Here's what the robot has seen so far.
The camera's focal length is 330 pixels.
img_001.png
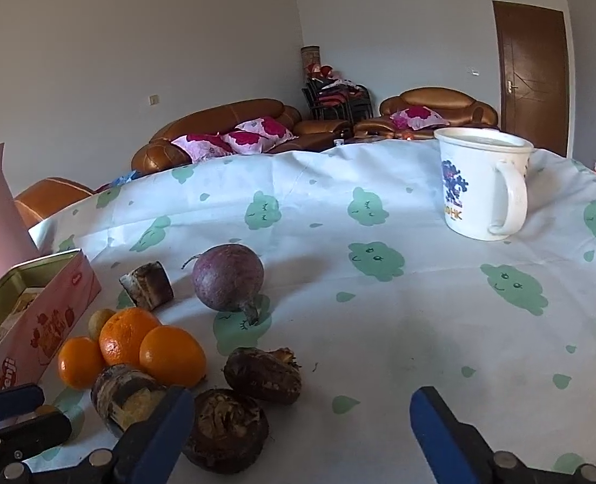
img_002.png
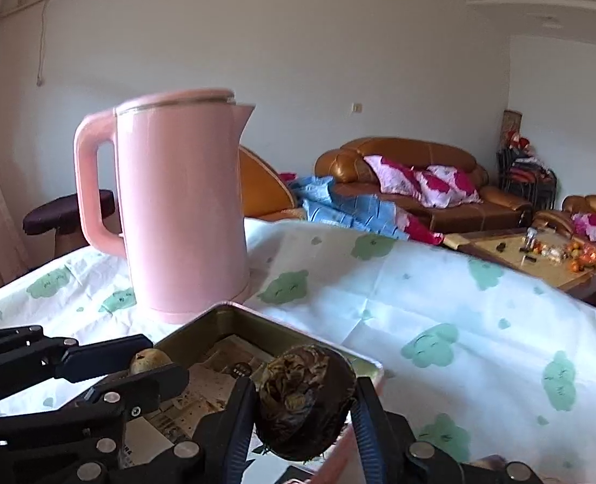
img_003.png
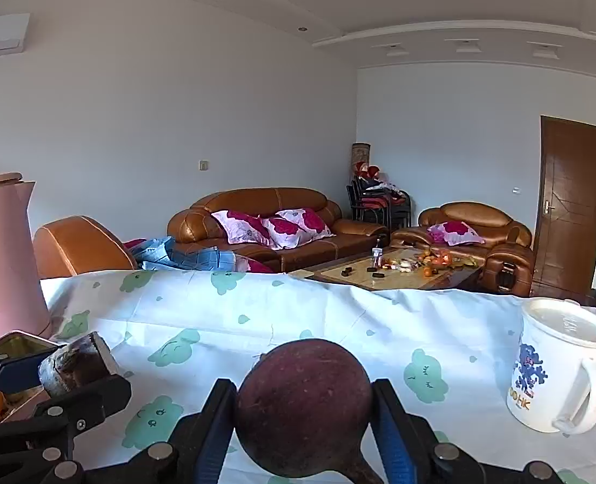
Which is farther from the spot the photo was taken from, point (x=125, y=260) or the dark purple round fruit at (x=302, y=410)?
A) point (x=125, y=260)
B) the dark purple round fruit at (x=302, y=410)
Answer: A)
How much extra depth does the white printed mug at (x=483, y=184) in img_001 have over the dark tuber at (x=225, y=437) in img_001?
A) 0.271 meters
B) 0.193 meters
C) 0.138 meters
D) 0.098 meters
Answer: C)
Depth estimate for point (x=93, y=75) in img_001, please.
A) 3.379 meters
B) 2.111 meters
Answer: B)
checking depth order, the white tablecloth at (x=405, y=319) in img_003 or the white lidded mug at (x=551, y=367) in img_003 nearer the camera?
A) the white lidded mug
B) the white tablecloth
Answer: A)
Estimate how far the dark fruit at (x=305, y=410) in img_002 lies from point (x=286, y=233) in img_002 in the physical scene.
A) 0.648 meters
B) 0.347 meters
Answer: B)
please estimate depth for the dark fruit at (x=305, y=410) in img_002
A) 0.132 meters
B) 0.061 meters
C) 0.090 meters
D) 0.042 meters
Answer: C)
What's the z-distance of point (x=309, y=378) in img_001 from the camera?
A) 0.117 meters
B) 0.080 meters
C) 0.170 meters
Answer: C)
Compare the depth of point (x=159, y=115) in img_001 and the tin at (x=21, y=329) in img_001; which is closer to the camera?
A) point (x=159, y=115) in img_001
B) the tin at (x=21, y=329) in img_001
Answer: B)
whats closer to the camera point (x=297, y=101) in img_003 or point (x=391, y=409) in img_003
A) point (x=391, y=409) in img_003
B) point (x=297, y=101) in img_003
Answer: A)
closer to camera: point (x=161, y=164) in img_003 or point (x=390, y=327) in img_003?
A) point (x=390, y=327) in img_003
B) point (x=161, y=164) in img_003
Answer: A)
